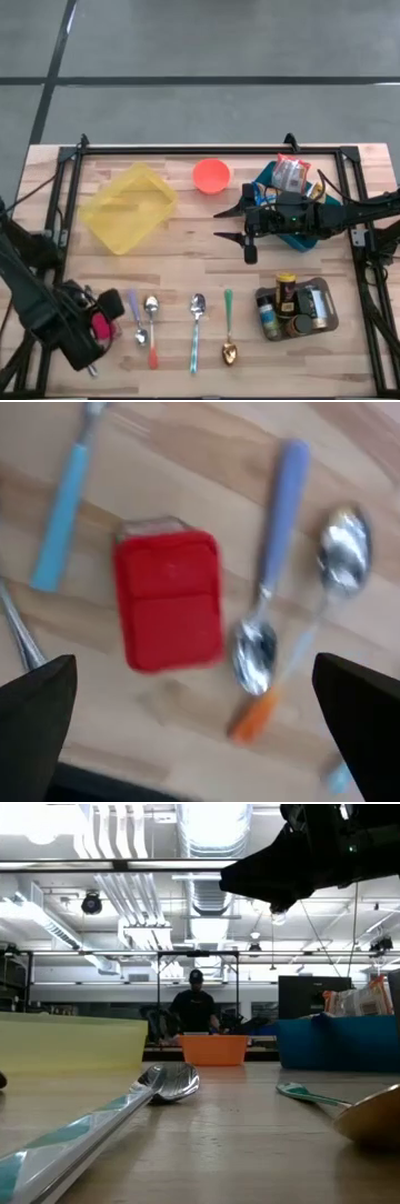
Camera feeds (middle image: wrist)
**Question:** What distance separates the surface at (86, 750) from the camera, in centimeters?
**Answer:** 27.4cm.

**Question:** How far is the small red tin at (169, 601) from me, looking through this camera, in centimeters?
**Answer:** 16.2cm.

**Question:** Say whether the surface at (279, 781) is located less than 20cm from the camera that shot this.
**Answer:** No.

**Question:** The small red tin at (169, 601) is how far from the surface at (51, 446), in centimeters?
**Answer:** 12.4cm.

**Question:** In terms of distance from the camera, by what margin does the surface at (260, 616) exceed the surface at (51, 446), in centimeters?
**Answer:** 5.7cm.

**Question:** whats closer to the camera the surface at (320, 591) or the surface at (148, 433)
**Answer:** The surface at (148, 433).

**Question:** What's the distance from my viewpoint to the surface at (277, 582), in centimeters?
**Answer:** 25.7cm.

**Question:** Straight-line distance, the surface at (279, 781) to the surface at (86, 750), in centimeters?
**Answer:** 16.9cm.

